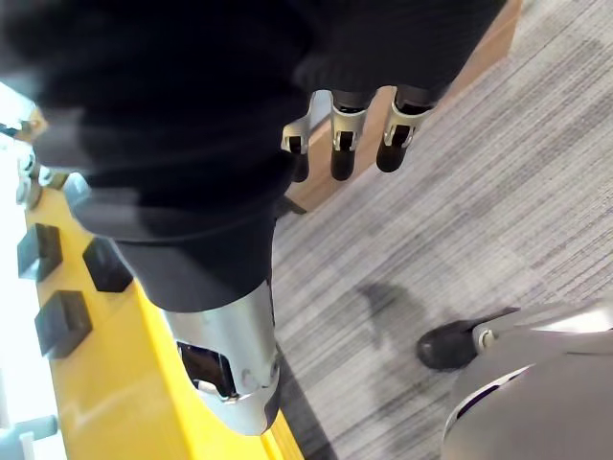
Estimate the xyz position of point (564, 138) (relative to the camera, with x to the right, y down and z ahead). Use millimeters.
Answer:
(468, -178, 512)

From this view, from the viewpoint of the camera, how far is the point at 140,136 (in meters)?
0.044

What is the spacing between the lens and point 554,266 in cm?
48.4

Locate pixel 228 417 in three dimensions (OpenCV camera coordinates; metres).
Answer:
(-0.019, 0.048, 0.079)

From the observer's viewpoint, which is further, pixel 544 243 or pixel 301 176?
pixel 544 243

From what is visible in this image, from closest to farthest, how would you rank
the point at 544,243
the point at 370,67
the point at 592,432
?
the point at 370,67, the point at 592,432, the point at 544,243

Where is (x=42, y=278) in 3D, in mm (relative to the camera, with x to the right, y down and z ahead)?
(-642, 97, 736)

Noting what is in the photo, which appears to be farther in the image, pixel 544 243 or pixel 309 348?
pixel 309 348

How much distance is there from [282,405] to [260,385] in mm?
651

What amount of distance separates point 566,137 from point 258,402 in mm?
683

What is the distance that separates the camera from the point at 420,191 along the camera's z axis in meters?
0.607

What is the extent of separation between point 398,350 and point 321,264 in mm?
237

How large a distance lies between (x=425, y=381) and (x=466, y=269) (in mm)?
218

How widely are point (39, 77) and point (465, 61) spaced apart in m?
0.086

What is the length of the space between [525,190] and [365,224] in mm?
289

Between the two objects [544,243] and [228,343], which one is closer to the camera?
[228,343]

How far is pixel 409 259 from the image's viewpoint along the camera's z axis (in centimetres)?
58.8

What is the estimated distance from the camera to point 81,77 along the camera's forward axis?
3.9 cm

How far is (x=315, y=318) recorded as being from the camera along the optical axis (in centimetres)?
65.1

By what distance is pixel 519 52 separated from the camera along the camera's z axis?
57.1cm

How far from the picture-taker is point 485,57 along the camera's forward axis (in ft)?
1.841

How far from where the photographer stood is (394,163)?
0.584ft

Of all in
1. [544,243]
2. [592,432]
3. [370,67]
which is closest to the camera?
[370,67]
